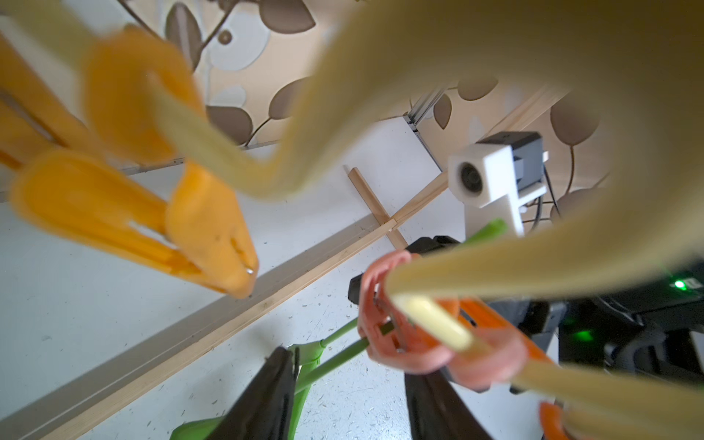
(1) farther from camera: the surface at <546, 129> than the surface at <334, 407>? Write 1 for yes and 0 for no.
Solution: 1
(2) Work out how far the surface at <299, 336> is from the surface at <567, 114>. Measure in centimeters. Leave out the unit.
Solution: 66.4
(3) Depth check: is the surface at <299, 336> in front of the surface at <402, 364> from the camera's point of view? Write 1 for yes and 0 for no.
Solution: 0
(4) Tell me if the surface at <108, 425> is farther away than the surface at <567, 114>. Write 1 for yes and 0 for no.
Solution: 0
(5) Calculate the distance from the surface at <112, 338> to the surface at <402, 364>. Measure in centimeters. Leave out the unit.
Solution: 35.6
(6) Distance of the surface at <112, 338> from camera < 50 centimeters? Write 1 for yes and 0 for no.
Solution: 1
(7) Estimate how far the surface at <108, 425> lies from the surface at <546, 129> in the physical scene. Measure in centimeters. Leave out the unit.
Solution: 84.4
